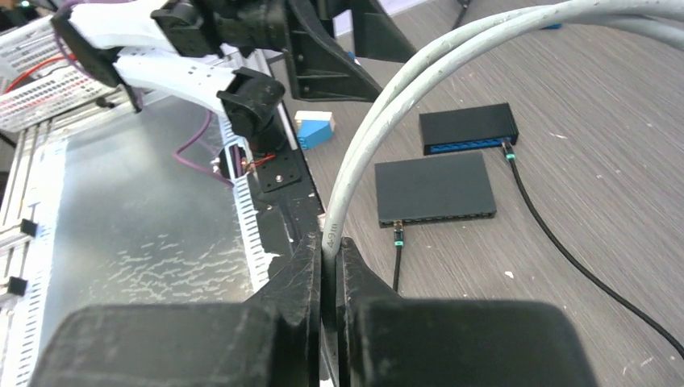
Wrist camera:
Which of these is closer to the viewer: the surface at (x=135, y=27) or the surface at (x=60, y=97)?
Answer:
The surface at (x=135, y=27).
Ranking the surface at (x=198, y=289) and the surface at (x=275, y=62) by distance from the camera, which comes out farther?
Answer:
The surface at (x=275, y=62).
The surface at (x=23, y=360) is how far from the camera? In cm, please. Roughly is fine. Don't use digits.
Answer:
Fifty-one centimetres.
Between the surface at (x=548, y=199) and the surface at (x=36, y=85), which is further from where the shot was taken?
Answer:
The surface at (x=36, y=85).
